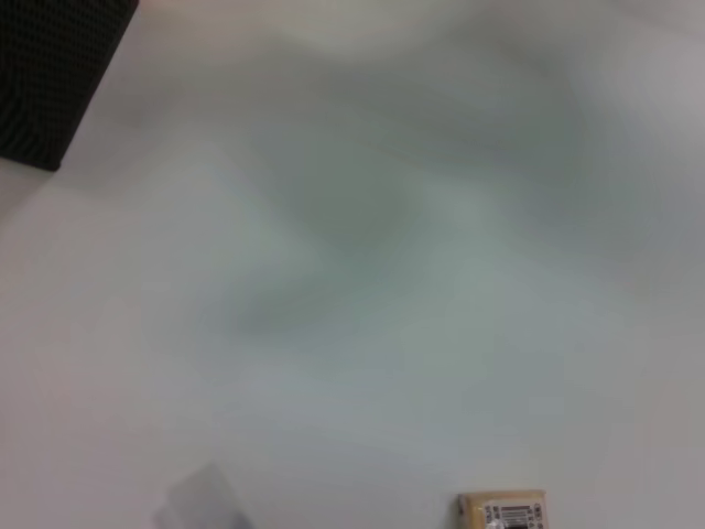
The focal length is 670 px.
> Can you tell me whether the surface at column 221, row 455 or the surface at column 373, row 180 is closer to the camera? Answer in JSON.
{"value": "surface at column 221, row 455"}
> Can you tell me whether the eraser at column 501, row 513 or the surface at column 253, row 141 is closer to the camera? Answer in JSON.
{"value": "eraser at column 501, row 513"}
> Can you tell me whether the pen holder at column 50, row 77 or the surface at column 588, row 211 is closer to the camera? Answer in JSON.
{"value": "pen holder at column 50, row 77"}
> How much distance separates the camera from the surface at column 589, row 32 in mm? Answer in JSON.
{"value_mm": 255}
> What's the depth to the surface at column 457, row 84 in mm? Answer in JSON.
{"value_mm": 239}
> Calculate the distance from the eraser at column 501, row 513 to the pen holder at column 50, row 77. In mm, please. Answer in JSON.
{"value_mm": 172}
